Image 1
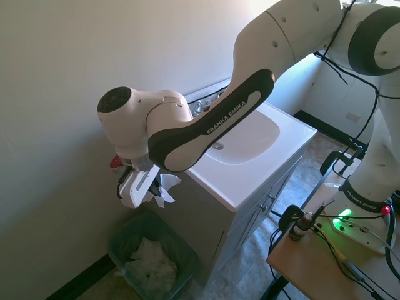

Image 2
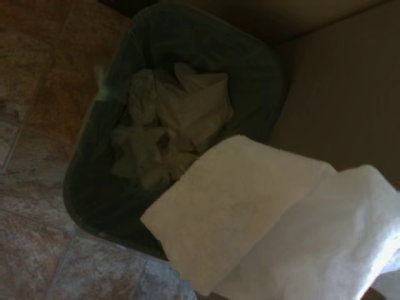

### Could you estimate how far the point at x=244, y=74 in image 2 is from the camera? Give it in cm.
65.4cm.

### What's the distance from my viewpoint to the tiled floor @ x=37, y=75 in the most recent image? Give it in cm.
88.2cm.

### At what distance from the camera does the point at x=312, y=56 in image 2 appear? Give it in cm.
55.5cm.

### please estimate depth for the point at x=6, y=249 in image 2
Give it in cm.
91.8cm.

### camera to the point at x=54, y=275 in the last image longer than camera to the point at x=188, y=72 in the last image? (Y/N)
Y.

